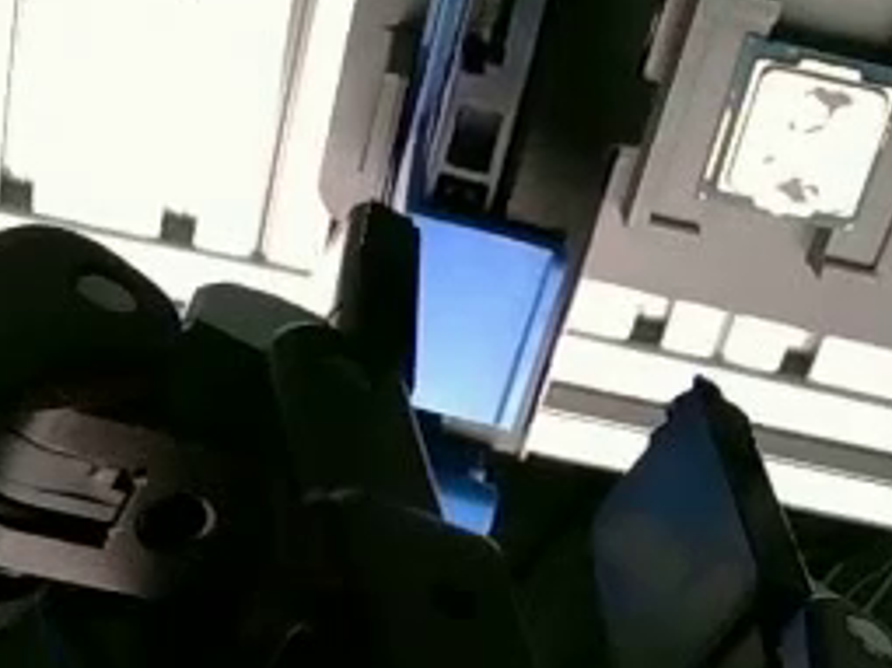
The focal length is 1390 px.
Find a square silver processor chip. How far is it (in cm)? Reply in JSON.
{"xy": [802, 127], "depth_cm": 30.4}
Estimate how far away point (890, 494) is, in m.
0.372
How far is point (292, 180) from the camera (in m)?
0.332
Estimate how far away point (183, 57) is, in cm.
31.8
